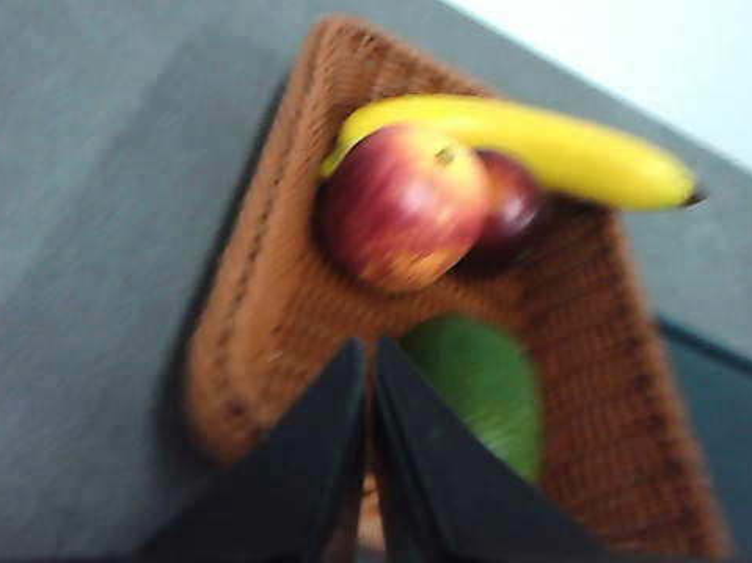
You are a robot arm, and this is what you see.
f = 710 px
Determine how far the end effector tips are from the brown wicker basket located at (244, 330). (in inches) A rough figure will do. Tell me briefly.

4 in.

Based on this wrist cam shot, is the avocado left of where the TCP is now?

No

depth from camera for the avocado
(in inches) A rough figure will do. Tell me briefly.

About 10 in from the camera.

